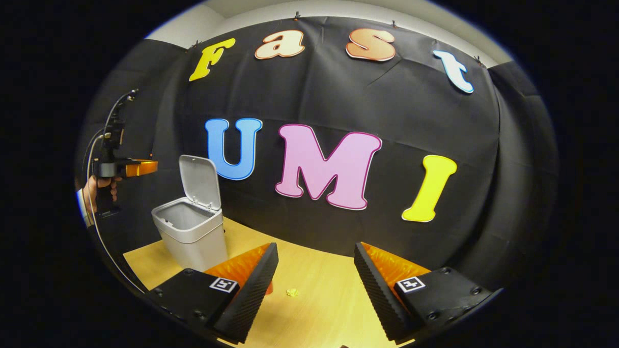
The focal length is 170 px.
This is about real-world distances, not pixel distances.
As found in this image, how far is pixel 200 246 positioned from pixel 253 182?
378 millimetres

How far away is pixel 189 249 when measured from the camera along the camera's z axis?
0.32 metres

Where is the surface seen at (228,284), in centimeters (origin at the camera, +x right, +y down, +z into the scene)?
(-4.7, 7.0, 6.3)

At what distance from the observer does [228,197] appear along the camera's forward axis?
729 millimetres

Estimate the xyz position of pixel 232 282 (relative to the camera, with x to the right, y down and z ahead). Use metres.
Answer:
(-0.045, 0.070, 0.065)

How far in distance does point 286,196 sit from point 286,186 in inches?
2.04

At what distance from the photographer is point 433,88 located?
38.7cm

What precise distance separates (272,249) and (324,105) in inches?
20.39

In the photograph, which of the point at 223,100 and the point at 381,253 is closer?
the point at 381,253

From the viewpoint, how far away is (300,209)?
2.055ft

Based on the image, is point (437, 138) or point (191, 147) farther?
point (191, 147)

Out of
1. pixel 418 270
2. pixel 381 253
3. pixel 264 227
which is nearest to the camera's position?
pixel 418 270

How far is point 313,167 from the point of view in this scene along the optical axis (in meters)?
0.56

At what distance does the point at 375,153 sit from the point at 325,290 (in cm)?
56.1

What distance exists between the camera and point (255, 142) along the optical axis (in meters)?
0.61

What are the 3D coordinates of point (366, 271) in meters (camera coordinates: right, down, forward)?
(0.041, 0.082, 0.096)

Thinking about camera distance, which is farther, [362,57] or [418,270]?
[362,57]

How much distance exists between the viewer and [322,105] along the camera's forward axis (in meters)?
0.51

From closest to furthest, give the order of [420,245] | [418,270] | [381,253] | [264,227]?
[418,270] < [381,253] < [420,245] < [264,227]

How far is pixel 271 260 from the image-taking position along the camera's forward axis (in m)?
0.12

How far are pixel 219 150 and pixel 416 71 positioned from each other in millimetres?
898

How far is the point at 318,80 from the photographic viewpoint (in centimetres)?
49.5

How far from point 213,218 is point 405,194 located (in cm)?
64.1
